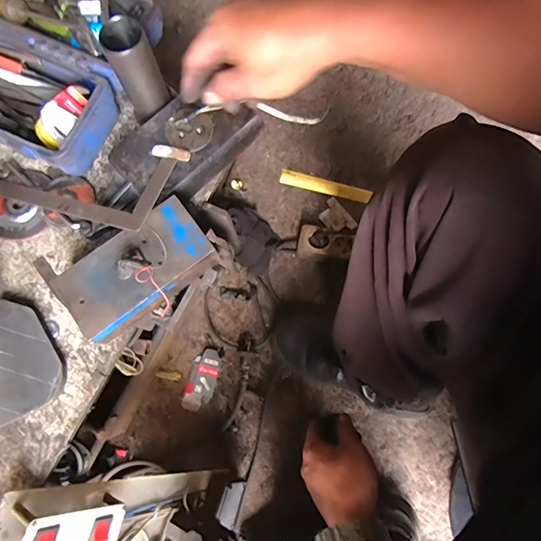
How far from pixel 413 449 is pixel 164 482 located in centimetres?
41.1

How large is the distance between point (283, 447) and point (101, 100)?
1.957ft

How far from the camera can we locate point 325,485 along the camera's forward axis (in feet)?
1.420

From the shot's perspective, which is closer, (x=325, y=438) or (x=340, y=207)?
(x=325, y=438)

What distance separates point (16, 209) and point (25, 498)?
1.061 feet

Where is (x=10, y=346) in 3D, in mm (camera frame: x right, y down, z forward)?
(-291, 85, 479)

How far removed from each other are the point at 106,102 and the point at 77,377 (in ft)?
1.049

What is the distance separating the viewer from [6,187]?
1.727 ft

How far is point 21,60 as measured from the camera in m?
0.530

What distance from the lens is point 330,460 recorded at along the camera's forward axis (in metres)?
0.443

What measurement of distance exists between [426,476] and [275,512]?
0.258 m

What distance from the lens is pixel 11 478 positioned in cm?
45.5

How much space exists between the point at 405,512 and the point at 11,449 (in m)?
0.559

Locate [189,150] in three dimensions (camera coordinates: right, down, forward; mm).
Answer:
(-95, -140, 500)

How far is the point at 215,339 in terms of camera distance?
0.786 metres

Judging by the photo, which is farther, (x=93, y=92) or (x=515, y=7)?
(x=93, y=92)

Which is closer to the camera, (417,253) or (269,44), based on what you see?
(269,44)

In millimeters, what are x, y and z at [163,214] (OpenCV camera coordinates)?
(-117, -61, 470)

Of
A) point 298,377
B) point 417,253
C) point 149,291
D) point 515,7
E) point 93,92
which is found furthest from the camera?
point 298,377

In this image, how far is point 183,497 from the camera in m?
0.615

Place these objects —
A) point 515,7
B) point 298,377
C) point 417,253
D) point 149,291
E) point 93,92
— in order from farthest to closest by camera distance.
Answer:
point 298,377
point 93,92
point 149,291
point 417,253
point 515,7

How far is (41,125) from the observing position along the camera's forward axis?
1.609ft

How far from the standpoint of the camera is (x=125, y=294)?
453mm
